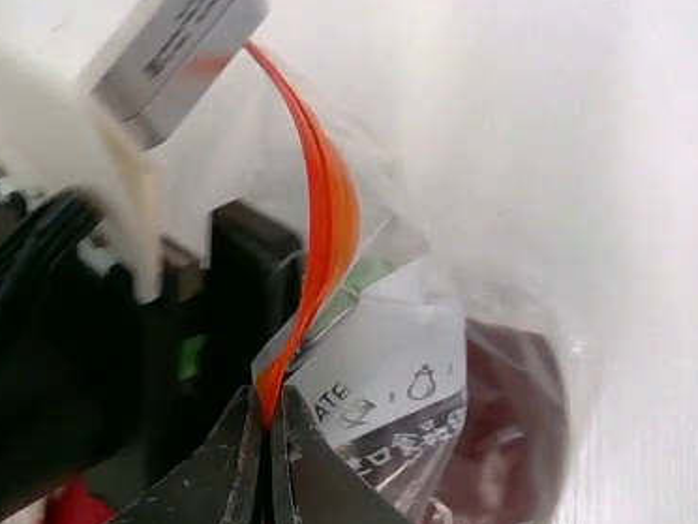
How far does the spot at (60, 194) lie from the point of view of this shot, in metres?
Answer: 0.146 m
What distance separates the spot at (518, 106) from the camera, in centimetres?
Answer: 33.1 cm
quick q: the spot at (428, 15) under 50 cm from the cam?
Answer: Yes
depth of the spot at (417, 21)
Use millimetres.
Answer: 337 mm
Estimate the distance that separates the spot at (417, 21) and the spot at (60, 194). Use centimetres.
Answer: 23.1 cm
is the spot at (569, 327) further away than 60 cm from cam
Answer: No
